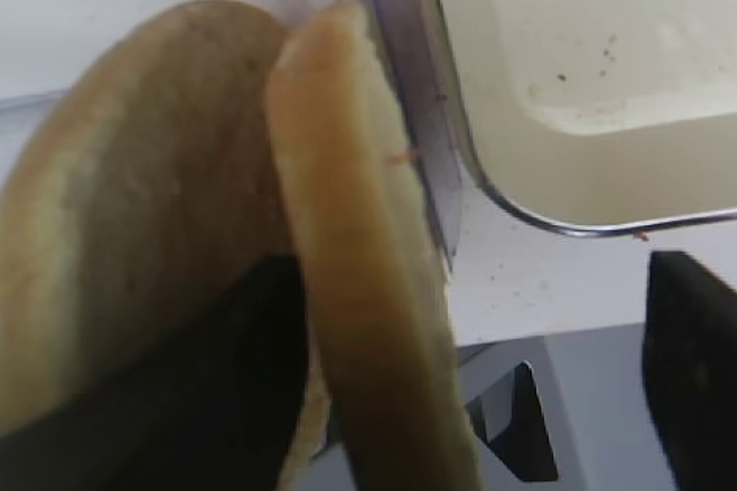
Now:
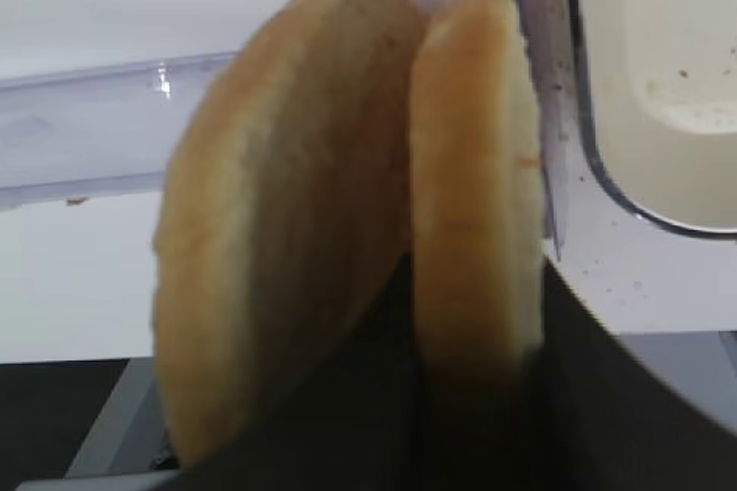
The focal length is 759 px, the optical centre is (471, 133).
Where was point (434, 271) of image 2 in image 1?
moved
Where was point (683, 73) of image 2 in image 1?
[561, 77]
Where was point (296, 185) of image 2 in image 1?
[134, 220]
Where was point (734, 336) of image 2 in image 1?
hidden
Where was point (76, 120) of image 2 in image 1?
out of view
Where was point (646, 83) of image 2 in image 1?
[527, 88]
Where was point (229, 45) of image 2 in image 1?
hidden
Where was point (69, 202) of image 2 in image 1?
out of view
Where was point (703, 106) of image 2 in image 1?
[585, 108]
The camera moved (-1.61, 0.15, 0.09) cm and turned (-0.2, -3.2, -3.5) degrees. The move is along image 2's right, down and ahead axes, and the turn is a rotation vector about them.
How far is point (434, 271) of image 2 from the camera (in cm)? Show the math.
Same point in image 1: it moved, so can't triangulate
Depth ~ 8.6 cm
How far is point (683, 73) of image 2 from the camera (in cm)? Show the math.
Same point in image 1: (561, 77)
Lens distortion: small
With the camera's turn undone = (561, 77) rotated by (0.2, 3.2, 3.5) degrees = (608, 81)
Parallax in x = 608 - 683 = -75 px
Pixels from centre = 608 - 471 = 137 px
Depth = (focal length * move right - pixels from centre * move ahead) / parallax = (759 * (-1.61) - 137 * 0.09) / (-75) = (-1221.99 - 12.33) / (-75) = -1234.32 / (-75) = 16.5 cm
